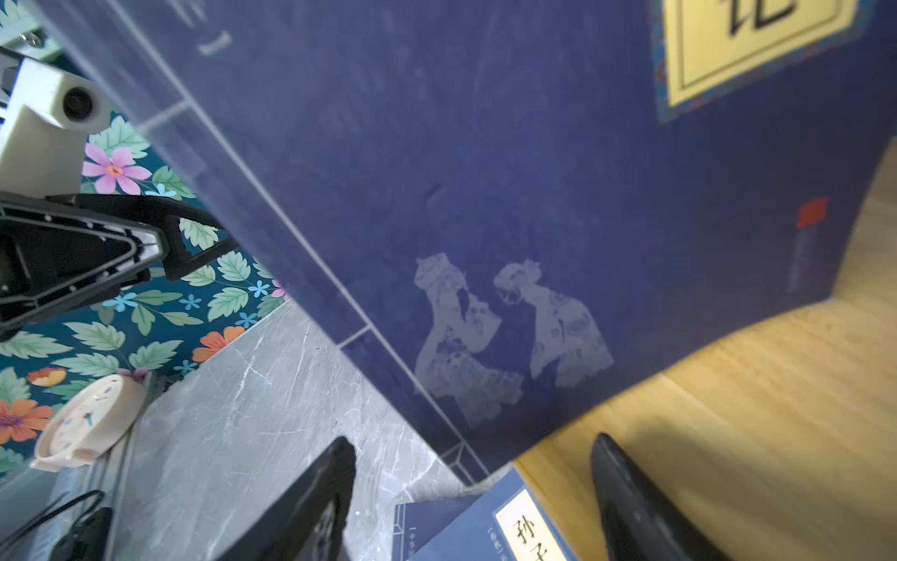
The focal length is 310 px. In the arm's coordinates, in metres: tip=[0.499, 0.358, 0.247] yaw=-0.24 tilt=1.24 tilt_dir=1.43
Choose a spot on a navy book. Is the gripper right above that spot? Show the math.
Navy book: at (534, 191)
Spot straight below the gripper: (467, 452)
Gap right in the picture ≈ 0.034 m
Gap up in the picture ≈ 0.033 m
Picture right, in the arm's axes = (cos(yaw), sin(yaw)) = (cos(-0.24), sin(-0.24)) = (0.971, -0.238)
Picture up, in the arm's axes = (-sin(yaw), cos(yaw)) = (0.238, 0.971)
Move = gap right · picture right + gap up · picture up = 0.034 · (0.971, -0.238) + 0.033 · (0.238, 0.971) = (0.041, 0.024) m
Goal = tip + move = (0.499, 0.358) + (0.041, 0.024) = (0.540, 0.382) m
Length of the move = √(0.041² + 0.024²) = 0.048 m
Lined up (within 0.02 m)? 0.048 ≥ 0.02, so no
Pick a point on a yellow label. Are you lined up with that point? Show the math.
Yellow label: at (724, 36)
Spot straight below the gripper: (467, 452)
Gap right in the picture ≈ 0.075 m
Gap up in the picture ≈ 0.045 m
Picture right, in the arm's axes = (cos(yaw), sin(yaw)) = (cos(-0.24), sin(-0.24)) = (0.971, -0.238)
Picture up, in the arm's axes = (-sin(yaw), cos(yaw)) = (0.238, 0.971)
Move = gap right · picture right + gap up · picture up = 0.075 · (0.971, -0.238) + 0.045 · (0.238, 0.971) = (0.084, 0.026) m
Goal = tip + move = (0.499, 0.358) + (0.084, 0.026) = (0.583, 0.384) m
Length of the move = √(0.084² + 0.026²) = 0.088 m
Lined up (within 0.02 m)? 0.088 ≥ 0.02, so no
